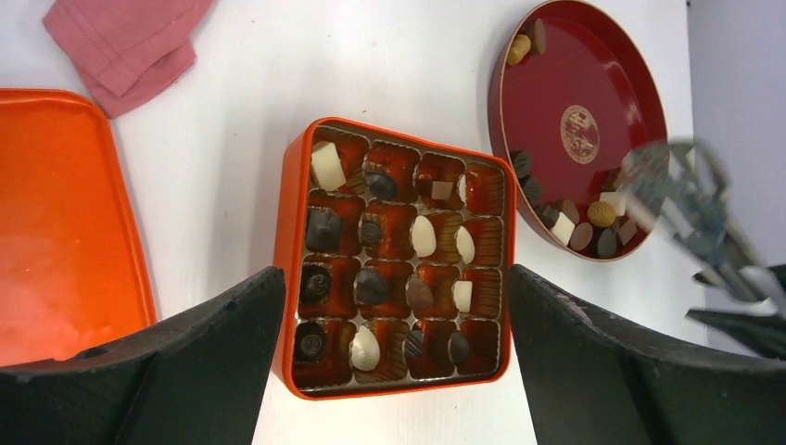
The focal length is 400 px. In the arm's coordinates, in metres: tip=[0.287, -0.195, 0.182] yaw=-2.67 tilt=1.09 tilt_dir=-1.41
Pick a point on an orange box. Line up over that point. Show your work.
Orange box: at (440, 345)
Spot straight below the gripper: (282, 274)
Error right in the picture: about 0.117 m
Error up in the picture: about -0.057 m
Picture right, in the arm's axes = (cos(yaw), sin(yaw)) = (cos(-2.67), sin(-2.67)) = (-0.891, -0.454)
Picture up, in the arm's axes = (-sin(yaw), cos(yaw)) = (0.454, -0.891)
Move = error right * picture right + error up * picture up = 0.117 * (-0.891, -0.454) + (-0.057) * (0.454, -0.891) = (-0.130, -0.002) m
Target = tip + move = (0.287, -0.195) + (-0.130, -0.002) = (0.157, -0.197) m
Length of the move = sqrt((-0.130)^2 + (-0.002)^2) = 0.130 m
Already lined up (within 0.02 m)? 0.130 >= 0.02, so no
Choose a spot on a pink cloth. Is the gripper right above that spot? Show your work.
Pink cloth: at (121, 37)
Spot straight below the gripper: (282, 274)
Error right in the picture: about -0.106 m
Error up in the picture: about 0.142 m
Picture right, in the arm's axes = (cos(yaw), sin(yaw)) = (cos(-2.67), sin(-2.67)) = (-0.891, -0.454)
Picture up, in the arm's axes = (-sin(yaw), cos(yaw)) = (0.454, -0.891)
Move = error right * picture right + error up * picture up = -0.106 * (-0.891, -0.454) + 0.142 * (0.454, -0.891) = (0.159, -0.078) m
Target = tip + move = (0.287, -0.195) + (0.159, -0.078) = (0.446, -0.273) m
Length of the move = sqrt(0.159^2 + (-0.078)^2) = 0.177 m
Lined up (within 0.02 m)? 0.177 >= 0.02, so no
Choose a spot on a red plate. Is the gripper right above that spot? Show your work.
Red plate: at (582, 83)
Spot straight below the gripper: (282, 274)
Error right in the picture: about 0.350 m
Error up in the picture: about 0.226 m
Picture right, in the arm's axes = (cos(yaw), sin(yaw)) = (cos(-2.67), sin(-2.67)) = (-0.891, -0.454)
Picture up, in the arm's axes = (-sin(yaw), cos(yaw)) = (0.454, -0.891)
Move = error right * picture right + error up * picture up = 0.350 * (-0.891, -0.454) + 0.226 * (0.454, -0.891) = (-0.209, -0.360) m
Target = tip + move = (0.287, -0.195) + (-0.209, -0.360) = (0.078, -0.555) m
Length of the move = sqrt((-0.209)^2 + (-0.360)^2) = 0.416 m
Lined up (within 0.02 m)? 0.416 >= 0.02, so no
